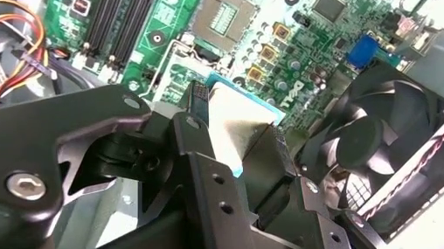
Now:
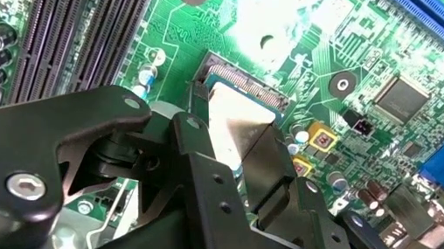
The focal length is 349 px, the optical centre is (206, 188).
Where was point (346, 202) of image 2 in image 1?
[302, 84]
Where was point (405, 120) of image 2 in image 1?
[333, 21]
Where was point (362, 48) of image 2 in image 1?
out of view
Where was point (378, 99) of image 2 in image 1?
[315, 6]
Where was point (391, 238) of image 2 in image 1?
hidden
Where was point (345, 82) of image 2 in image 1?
out of view
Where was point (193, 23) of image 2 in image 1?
out of view
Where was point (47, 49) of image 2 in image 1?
out of view
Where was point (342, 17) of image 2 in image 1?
out of view
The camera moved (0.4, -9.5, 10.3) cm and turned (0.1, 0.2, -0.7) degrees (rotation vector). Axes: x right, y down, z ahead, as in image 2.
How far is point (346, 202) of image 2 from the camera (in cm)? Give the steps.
Same point in image 1: (302, 84)
Lens distortion: small
Corrected for the turn = (302, 84) rotated by (-0.1, -0.2, 0.7) degrees = (302, 86)
Shift in y = 86 - 202 = -116 px
Pixels from centre = 86 - 188 = -102 px
Depth = (focal length * move down - pixels from centre * move ahead) / shift = (349 * (-9.5) - (-102) * 10.3) / (-116) = (-3315.5 - (-1050.6)) / (-116) = -2264.9 / (-116) = 19.5 cm
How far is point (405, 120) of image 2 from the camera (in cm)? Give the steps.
Same point in image 1: (333, 21)
Lens distortion: small
Corrected for the turn = (333, 21) rotated by (-0.1, -0.2, 0.7) degrees = (334, 24)
Shift in y = 24 - 120 = -96 px
Pixels from centre = 24 - 188 = -164 px
Depth = (focal length * move down - pixels from centre * move ahead) / shift = (349 * (-9.5) - (-164) * 10.3) / (-96) = (-3315.5 - (-1689.2)) / (-96) = -1626.3 / (-96) = 16.9 cm
